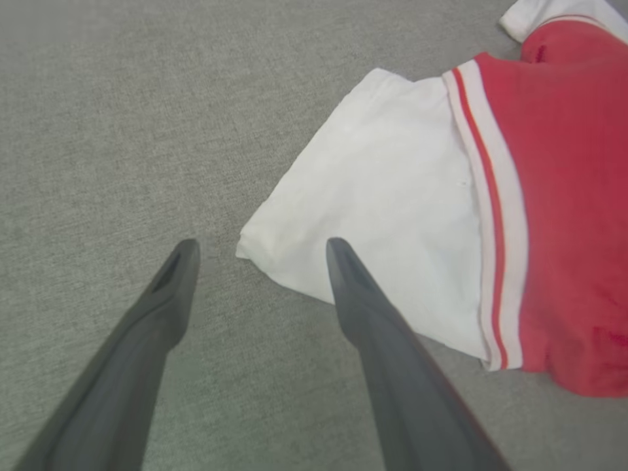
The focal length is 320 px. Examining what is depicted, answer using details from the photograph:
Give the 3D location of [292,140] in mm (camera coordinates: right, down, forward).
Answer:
(-12, -53, 174)

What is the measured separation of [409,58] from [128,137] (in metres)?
0.180

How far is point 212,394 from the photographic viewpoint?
0.129 m

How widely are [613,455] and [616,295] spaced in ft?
0.285

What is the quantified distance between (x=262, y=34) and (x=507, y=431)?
0.837 feet

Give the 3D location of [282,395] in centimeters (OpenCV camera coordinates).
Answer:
(-1.4, 6.7, 13.5)

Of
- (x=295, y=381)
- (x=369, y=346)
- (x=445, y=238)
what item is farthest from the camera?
(x=445, y=238)

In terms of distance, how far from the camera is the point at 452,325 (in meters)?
0.154

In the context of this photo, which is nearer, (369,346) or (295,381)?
(369,346)

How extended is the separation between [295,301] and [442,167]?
101mm

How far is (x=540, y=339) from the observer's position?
0.495 feet

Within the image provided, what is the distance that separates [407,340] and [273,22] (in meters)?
0.218

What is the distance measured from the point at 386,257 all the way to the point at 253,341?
73mm

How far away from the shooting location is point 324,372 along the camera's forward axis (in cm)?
14.0

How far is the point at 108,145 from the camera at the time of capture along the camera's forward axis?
156mm

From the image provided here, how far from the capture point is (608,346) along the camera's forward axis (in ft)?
0.462

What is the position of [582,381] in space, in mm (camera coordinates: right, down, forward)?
(114, 62, 144)

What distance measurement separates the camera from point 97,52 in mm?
178

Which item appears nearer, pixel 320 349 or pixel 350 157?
pixel 320 349

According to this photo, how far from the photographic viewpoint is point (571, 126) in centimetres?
15.3

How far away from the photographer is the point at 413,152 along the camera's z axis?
0.172 m

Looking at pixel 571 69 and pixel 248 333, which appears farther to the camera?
pixel 571 69

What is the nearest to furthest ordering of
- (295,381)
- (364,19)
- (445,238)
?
(295,381) < (445,238) < (364,19)
